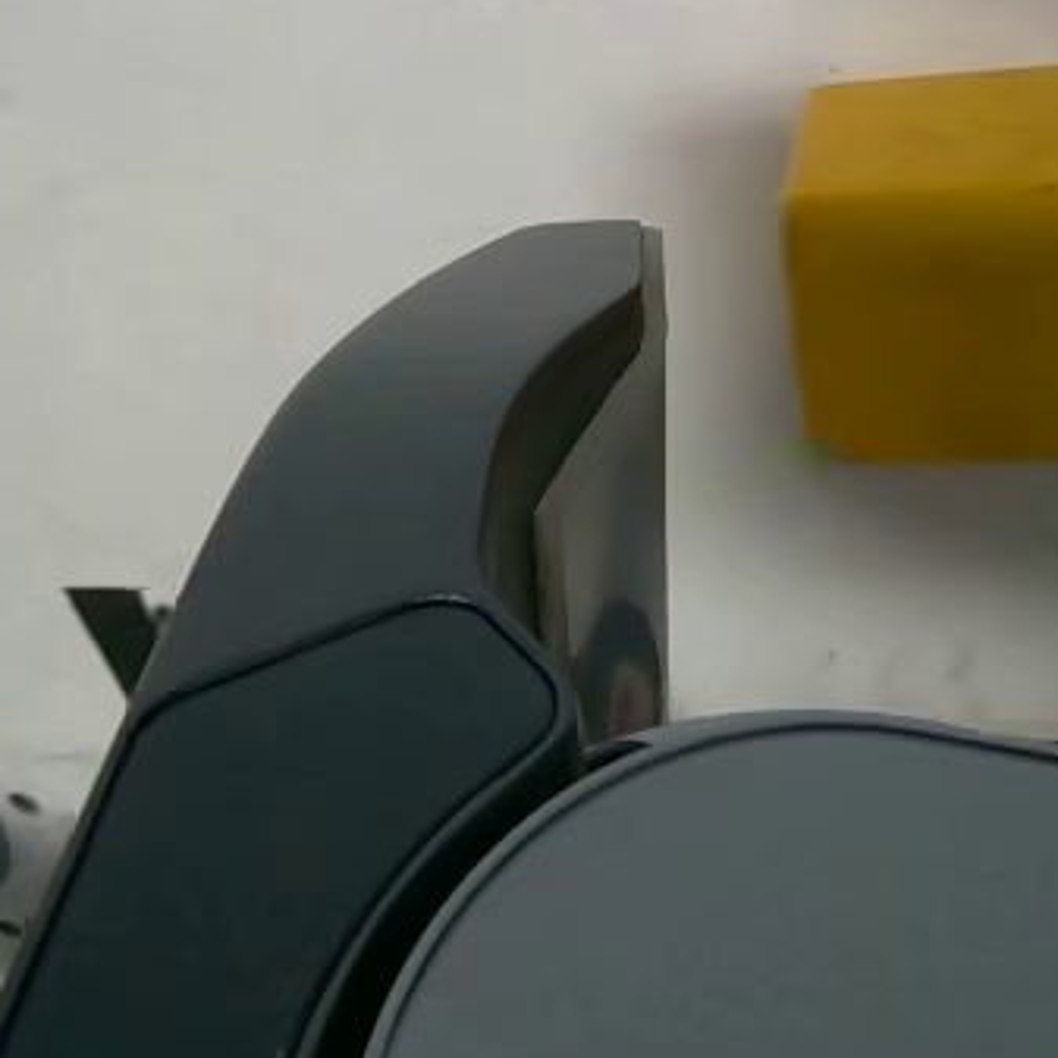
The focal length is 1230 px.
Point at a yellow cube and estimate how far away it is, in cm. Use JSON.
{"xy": [952, 202], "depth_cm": 13.9}
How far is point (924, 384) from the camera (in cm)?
15.0
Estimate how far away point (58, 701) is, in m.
0.297
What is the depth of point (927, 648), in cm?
23.4
